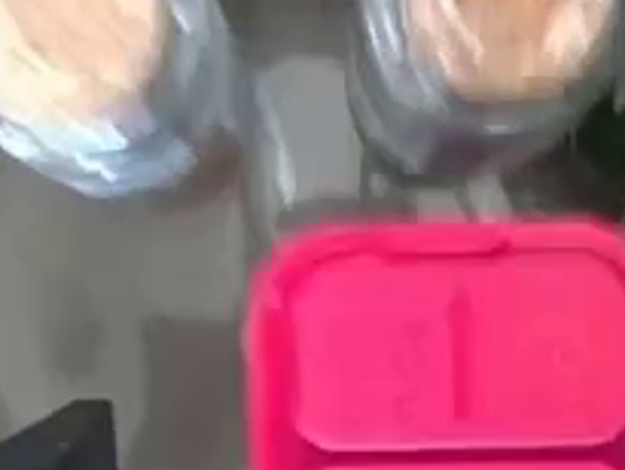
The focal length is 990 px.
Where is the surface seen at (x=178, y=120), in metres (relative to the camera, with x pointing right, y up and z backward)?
(-0.020, 0.017, -0.150)

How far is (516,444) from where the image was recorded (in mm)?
86

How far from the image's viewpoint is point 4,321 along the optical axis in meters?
0.20

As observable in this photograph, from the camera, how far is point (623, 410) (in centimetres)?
8.5

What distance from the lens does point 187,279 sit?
194 millimetres

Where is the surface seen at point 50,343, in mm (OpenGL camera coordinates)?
(-52, -21, -195)

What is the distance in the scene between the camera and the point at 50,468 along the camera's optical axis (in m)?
0.09

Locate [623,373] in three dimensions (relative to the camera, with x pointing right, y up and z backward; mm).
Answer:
(27, -12, -86)

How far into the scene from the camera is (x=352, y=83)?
0.616 ft

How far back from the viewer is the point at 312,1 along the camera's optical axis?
196 mm

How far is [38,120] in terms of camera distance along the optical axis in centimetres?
13.4

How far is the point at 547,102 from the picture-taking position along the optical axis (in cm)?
13.4
